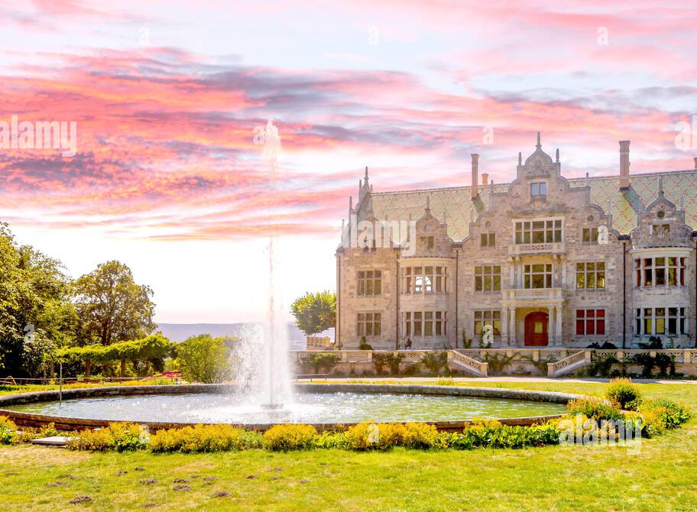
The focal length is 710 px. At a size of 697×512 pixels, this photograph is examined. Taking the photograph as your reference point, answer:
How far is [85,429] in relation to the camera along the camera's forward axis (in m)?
17.8

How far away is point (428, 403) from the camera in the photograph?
2595 centimetres

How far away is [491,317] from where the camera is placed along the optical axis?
53.8 metres

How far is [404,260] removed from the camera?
56035 millimetres

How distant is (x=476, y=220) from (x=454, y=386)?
1074 inches

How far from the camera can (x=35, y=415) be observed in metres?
18.4

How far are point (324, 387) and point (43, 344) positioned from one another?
2198cm

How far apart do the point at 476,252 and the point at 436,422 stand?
3803 centimetres

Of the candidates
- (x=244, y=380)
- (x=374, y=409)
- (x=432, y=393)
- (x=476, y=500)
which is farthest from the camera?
(x=244, y=380)

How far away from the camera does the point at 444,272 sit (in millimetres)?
55368

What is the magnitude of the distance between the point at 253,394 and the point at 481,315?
28000 millimetres

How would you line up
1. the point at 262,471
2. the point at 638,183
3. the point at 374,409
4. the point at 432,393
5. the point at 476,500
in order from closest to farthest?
the point at 476,500
the point at 262,471
the point at 374,409
the point at 432,393
the point at 638,183

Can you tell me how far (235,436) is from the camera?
1629cm

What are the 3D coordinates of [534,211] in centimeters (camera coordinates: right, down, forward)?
(1400, -336, 5282)

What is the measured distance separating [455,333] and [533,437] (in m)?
38.3

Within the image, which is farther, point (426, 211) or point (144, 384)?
point (426, 211)

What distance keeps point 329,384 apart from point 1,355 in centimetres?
2069

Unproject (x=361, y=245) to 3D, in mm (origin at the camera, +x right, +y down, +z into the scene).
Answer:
(1131, -846, 58530)

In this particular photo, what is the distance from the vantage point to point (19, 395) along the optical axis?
24903mm

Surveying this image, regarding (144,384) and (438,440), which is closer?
(438,440)

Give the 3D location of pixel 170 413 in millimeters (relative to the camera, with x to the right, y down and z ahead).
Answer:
(-5753, 5124, 23108)

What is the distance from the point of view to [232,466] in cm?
1431

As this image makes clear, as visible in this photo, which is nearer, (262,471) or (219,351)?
(262,471)
